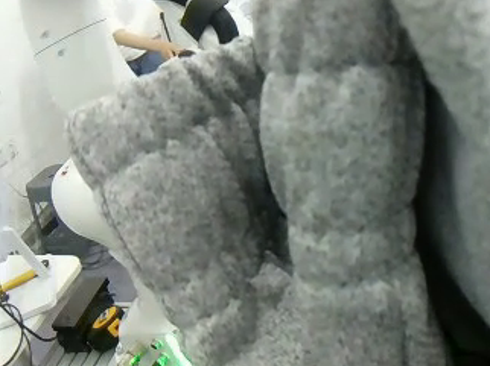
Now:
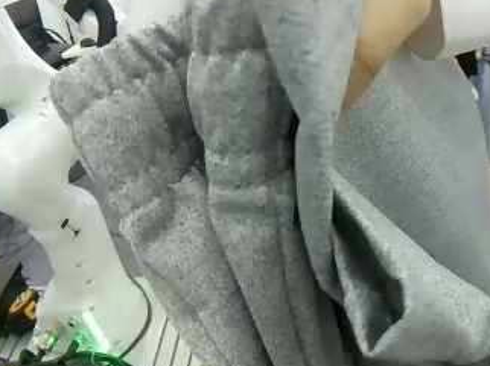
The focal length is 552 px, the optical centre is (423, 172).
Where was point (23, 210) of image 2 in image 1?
[104, 233]
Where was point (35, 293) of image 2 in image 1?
[120, 310]
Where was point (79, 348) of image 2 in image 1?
out of view
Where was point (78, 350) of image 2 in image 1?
out of view
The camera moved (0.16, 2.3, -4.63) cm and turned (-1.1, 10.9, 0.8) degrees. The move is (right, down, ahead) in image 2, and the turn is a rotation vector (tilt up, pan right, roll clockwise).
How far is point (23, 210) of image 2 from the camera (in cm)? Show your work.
Same point in image 1: (104, 233)
Lens distortion: too large to triangulate
Estimated depth ≈ 56.6 cm
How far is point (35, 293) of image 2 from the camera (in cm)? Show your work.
Same point in image 1: (120, 310)
Lens distortion: too large to triangulate
Estimated depth ≈ 78.7 cm
